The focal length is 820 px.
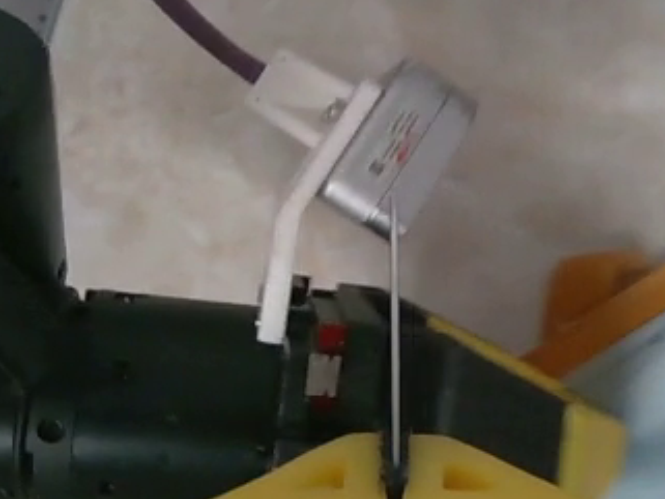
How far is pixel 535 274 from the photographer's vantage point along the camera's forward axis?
10.78 inches

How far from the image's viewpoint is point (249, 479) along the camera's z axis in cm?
20.2

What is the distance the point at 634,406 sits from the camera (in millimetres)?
234

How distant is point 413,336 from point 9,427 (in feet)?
0.314

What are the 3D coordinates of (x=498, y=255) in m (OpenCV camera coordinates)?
(0.059, 0.002, 0.286)

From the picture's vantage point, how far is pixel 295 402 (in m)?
0.181

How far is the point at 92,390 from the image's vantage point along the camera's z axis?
0.651 ft

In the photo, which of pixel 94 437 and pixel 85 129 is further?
pixel 85 129

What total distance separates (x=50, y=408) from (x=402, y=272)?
0.153m

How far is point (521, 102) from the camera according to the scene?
0.286 m

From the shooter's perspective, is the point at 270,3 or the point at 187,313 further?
the point at 270,3

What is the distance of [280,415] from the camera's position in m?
0.182

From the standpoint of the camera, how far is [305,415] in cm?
18.2

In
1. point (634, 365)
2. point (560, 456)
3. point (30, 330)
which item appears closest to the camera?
point (30, 330)

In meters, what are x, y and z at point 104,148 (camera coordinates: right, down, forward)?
(-0.134, -0.061, 0.491)

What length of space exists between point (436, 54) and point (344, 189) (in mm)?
142

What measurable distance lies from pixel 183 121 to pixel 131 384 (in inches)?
10.13
